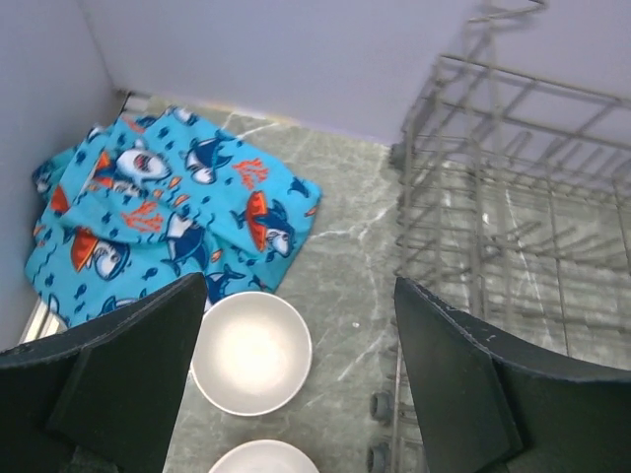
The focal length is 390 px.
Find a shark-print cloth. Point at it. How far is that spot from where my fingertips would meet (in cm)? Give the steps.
Where the fingertips would meet: at (298, 284), depth ≈ 14.9 cm
Shark-print cloth: at (163, 197), depth ≈ 42.1 cm
Ahead = object depth - fingertip depth = 42.1 - 14.9 = 27.2 cm
Right of the fingertips ≈ -15.9 cm
Down from the fingertips ≈ -6.3 cm
Straight-line distance = √(ahead² + right² + down²) = √(27.2² + (-15.9)² + (-6.3)²) = 32.1 cm
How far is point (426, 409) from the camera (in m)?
0.110
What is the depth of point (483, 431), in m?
0.074
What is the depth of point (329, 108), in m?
0.535
